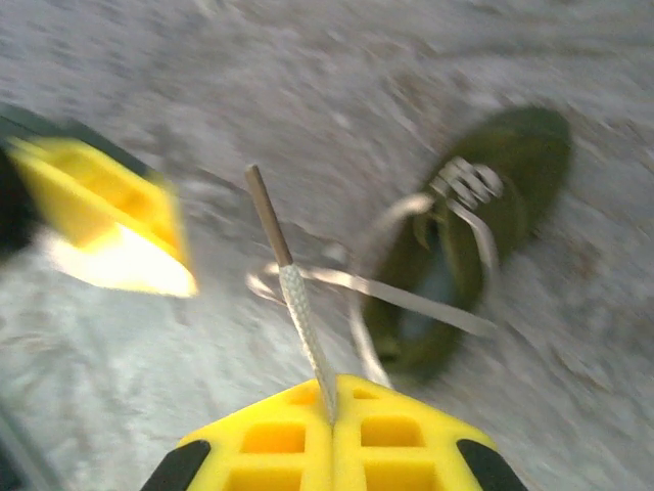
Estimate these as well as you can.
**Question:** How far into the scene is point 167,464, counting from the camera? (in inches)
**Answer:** Roughly 2.3 inches

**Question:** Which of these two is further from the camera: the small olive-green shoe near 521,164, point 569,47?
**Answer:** Point 569,47

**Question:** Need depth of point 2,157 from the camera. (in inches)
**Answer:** Roughly 5.0 inches

